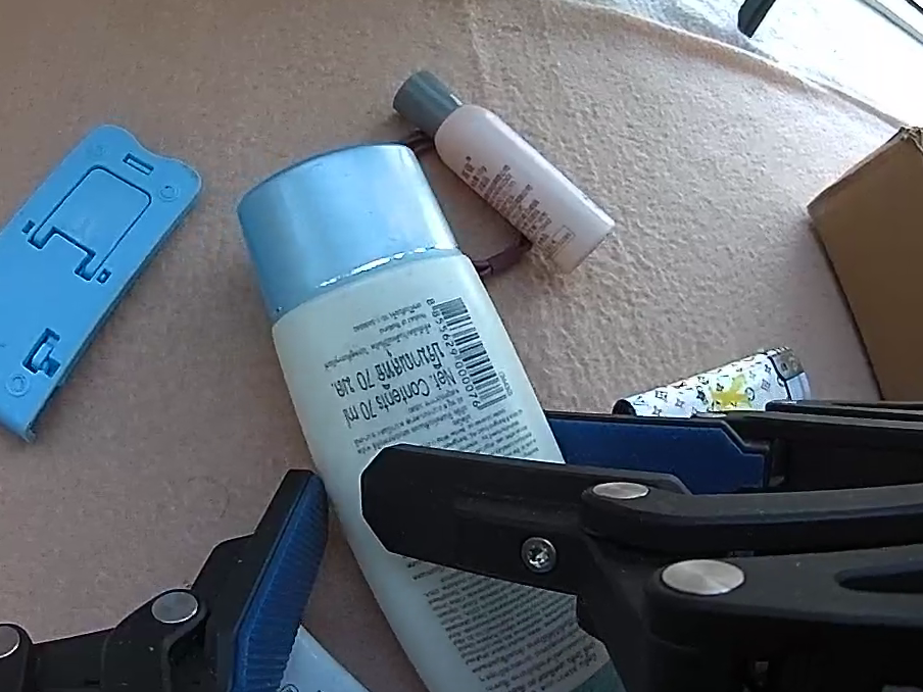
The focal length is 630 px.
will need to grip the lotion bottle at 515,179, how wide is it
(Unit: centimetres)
2.0 centimetres, roughly.
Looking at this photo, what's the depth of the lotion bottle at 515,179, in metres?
Around 0.162 metres.
